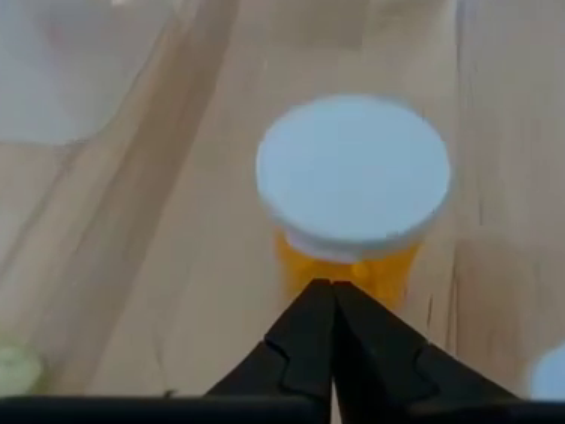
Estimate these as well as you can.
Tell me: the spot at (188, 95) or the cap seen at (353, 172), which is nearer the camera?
the cap seen at (353, 172)
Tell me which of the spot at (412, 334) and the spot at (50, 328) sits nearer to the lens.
the spot at (412, 334)
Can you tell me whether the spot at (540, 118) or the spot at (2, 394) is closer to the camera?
the spot at (2, 394)
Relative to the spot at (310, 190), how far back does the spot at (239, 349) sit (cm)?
5 cm
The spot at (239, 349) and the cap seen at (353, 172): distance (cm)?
8 cm
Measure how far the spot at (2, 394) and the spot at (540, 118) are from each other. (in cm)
23 cm
